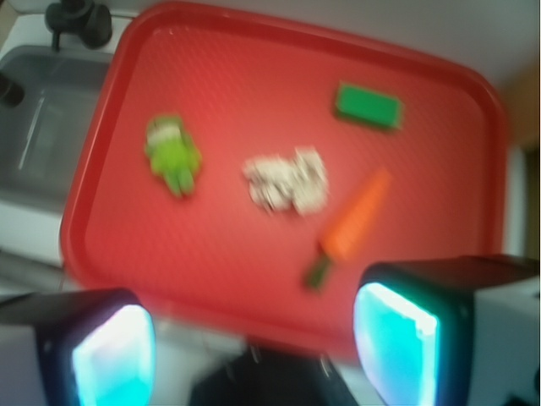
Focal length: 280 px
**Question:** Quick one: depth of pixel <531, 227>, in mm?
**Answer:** Depth: 260 millimeters.

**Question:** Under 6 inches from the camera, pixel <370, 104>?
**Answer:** No

